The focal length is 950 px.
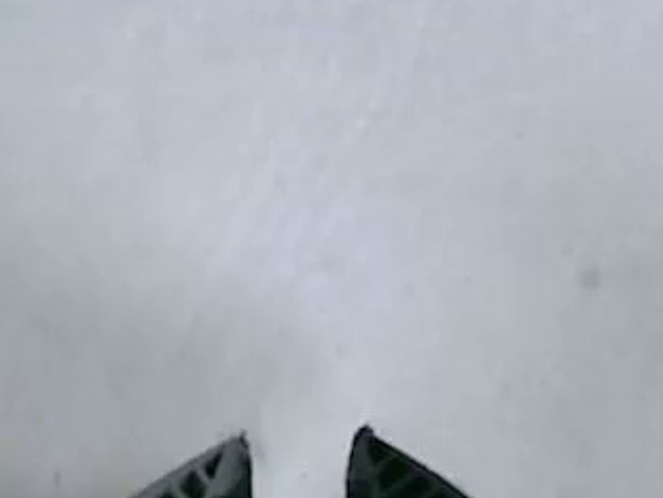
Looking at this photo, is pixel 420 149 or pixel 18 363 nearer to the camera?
pixel 18 363

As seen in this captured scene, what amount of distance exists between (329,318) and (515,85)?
6.3cm

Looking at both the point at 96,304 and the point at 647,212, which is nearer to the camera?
the point at 96,304

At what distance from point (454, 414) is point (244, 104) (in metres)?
0.07

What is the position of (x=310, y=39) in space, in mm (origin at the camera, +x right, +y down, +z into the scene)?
(-4, -41, 189)

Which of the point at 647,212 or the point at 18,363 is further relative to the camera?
the point at 647,212

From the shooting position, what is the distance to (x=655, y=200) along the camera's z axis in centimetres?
19.0

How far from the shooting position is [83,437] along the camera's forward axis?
0.501 ft

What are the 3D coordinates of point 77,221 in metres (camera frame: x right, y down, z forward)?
(-0.044, -0.005, 0.166)

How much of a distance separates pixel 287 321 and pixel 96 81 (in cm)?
5.7

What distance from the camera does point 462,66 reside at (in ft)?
0.63

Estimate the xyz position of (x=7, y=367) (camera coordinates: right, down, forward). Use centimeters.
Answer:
(-5.3, 1.9, 15.5)

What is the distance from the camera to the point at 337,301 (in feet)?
0.56

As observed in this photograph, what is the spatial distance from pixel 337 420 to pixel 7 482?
0.178 feet

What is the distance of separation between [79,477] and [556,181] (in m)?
0.10

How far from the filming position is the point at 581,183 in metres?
0.19

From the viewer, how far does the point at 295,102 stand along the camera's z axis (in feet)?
0.60

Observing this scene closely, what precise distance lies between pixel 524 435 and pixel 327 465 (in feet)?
0.12

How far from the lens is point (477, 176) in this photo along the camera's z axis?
184mm

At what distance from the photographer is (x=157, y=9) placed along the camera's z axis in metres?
0.18

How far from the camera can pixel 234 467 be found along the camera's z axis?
4.92 inches
